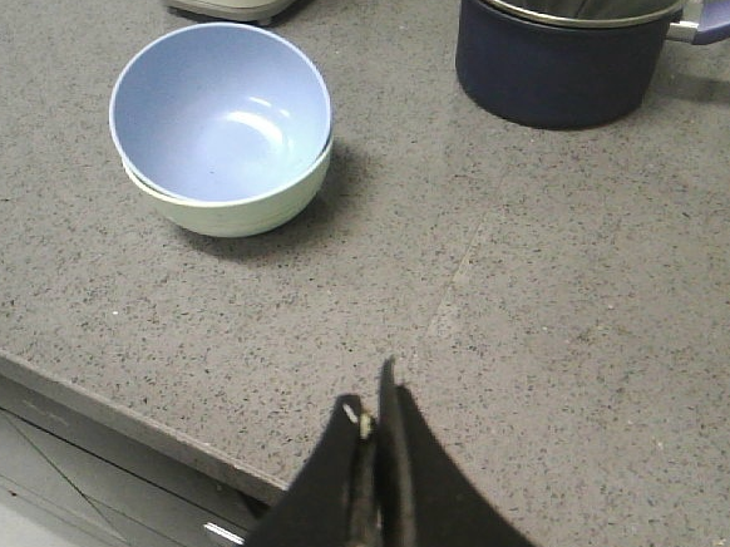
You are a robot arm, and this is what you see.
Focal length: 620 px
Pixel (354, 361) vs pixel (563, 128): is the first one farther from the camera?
no
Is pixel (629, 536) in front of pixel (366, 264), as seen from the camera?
yes
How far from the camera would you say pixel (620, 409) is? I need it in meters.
0.322
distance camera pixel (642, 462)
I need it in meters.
0.304
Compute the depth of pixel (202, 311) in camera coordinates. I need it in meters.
0.373
